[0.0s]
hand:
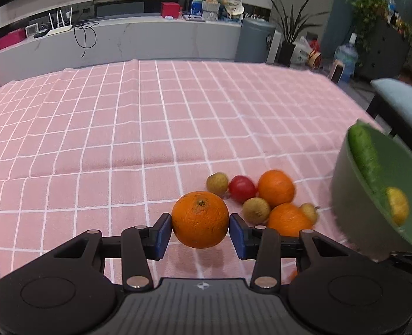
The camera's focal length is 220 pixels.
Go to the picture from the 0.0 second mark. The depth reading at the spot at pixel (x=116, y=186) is 22.4 cm.
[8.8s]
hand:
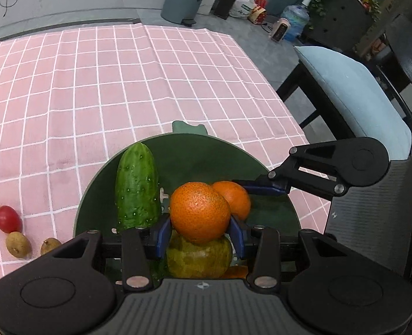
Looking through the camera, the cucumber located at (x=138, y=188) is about 14.6 cm away.
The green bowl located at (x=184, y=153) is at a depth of 20.6 cm.
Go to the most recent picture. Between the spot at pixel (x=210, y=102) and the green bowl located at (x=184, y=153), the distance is 16.7 cm.
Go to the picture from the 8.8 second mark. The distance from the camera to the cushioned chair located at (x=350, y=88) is 43.3 cm.
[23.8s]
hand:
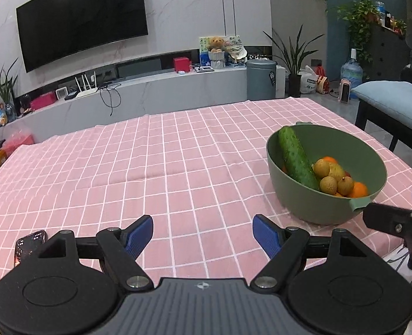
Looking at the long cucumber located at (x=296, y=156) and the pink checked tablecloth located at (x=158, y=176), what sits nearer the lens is the long cucumber.
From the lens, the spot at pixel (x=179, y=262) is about 25.2 cm away.
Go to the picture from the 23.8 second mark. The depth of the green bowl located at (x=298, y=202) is 25.1 cm.
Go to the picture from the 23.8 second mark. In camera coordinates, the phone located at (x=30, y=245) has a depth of 25.3 cm.
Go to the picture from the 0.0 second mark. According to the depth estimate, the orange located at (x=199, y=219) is 13.5 cm from the camera.
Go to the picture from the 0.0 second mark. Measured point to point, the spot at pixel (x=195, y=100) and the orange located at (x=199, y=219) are 27.0 cm apart.
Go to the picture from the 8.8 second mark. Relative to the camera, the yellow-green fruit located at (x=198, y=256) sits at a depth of 15.3 cm.
